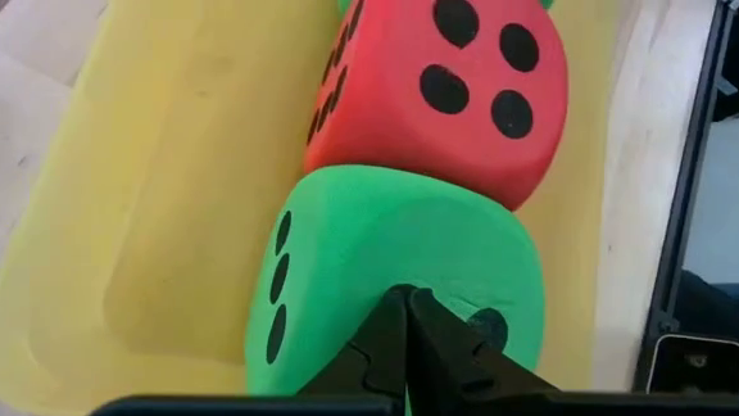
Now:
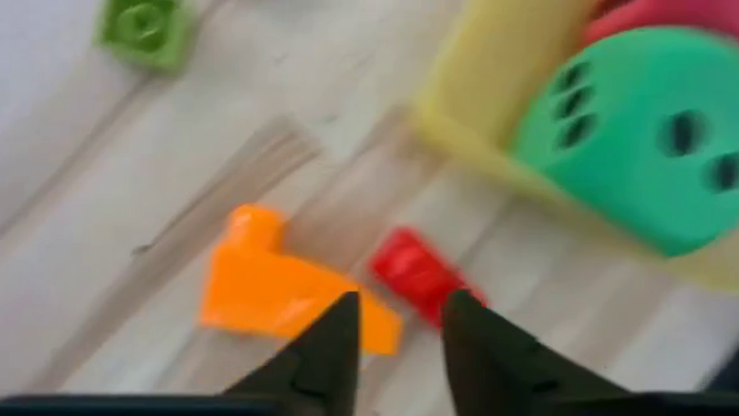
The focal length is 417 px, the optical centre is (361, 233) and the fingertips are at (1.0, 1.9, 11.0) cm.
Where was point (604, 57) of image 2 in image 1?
[297, 205]
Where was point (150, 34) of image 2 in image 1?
out of view
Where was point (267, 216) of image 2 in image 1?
out of view
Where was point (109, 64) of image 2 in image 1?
out of view
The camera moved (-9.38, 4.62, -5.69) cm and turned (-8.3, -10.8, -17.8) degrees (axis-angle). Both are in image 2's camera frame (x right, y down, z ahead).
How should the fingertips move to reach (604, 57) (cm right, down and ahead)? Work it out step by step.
Same point in image 1: (297, 205)
Lens distortion: small
Without the rotation = (297, 205) rotated by (8.3, 10.8, 17.8) degrees = (396, 138)
Parallax in x = 396 - 604 = -208 px
Pixels from centre = 396 - 361 = 35 px
Depth = (focal length * move right - pixels from centre * move ahead) / parallax = (417 * (-9.38) - 35 * (-5.69)) / (-208) = (-3911.46 - (-199.15)) / (-208) = -3712.31 / (-208) = 17.8 cm
Right of the camera ~ 10.5 cm
Down from the camera ~ -7.6 cm
From the fingertips = (right, down, depth) - fingertips = (10.5, -7.6, 17.8) - (1.0, 1.9, 11.0) = (9.5, -9.5, 6.8) cm
Between the fingers? no
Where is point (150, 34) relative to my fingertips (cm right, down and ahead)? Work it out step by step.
Same point in image 1: out of view, so can't triangulate
Depth ~ 18.7 cm
Right of the camera ~ -9.6 cm
Down from the camera ~ -9.1 cm
From the fingertips = (right, down, depth) - fingertips = (-9.6, -9.1, 18.7) - (1.0, 1.9, 11.0) = (-10.6, -11.0, 7.7) cm
Between the fingers? no
